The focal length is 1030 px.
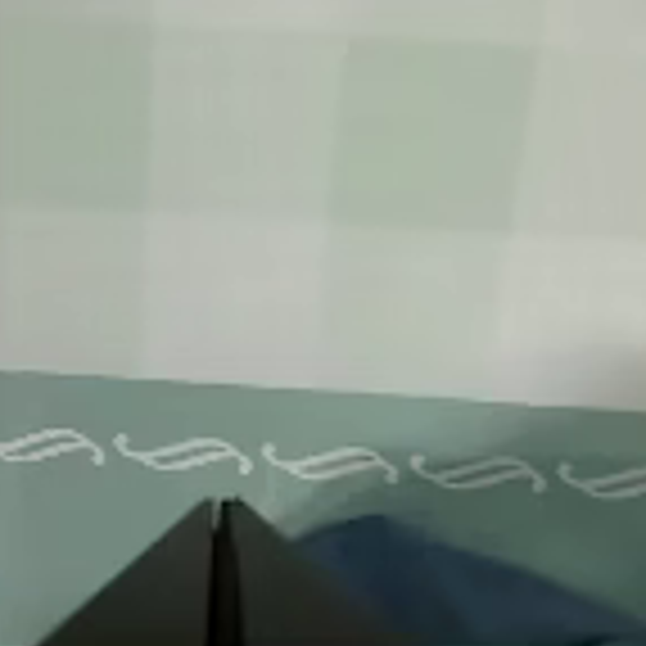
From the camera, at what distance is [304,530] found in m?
0.26

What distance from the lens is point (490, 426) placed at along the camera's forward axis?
266 millimetres

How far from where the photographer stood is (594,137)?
24.0 centimetres

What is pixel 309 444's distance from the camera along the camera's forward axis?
26.3 centimetres

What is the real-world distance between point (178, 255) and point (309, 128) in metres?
0.04

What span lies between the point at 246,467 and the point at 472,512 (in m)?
0.06

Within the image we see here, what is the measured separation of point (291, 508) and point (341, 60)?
112mm

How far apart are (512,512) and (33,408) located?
0.404 ft

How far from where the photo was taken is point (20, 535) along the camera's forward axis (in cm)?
26.5

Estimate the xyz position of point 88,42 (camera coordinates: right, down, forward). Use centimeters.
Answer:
(-5.1, -6.1, 22.2)

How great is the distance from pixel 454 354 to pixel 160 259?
0.07m

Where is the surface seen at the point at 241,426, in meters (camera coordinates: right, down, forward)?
(-0.020, 0.026, 0.260)

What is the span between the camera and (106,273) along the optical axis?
0.24 metres

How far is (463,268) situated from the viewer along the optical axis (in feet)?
0.82

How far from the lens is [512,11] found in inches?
8.98

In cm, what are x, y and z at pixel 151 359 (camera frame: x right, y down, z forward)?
(-4.2, 0.9, 25.2)

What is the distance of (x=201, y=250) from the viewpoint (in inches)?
9.56

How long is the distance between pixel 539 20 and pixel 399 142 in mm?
39
